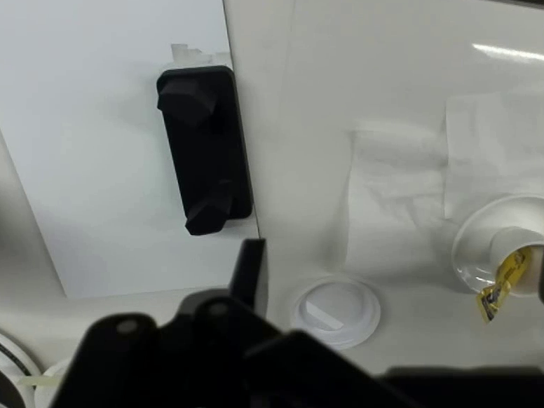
The spot at pixel x=532, y=376 sits 9.4 centimeters from the camera.
Between the spot at pixel x=10, y=124 and the spot at pixel x=495, y=235, the distance is 44.9 centimeters.
The spot at pixel x=367, y=253 appears at a camera distance of 50.6 centimeters.
As for the spot at pixel x=10, y=124 and the spot at pixel x=167, y=341, the farther away is the spot at pixel x=10, y=124.
The camera is separated from the spot at pixel x=522, y=68 by 41.9 centimeters.
The photo places the spot at pixel x=232, y=107 at a depth of 42.6 centimeters.
The photo places the spot at pixel x=495, y=235 at a depth of 48.2 centimeters.
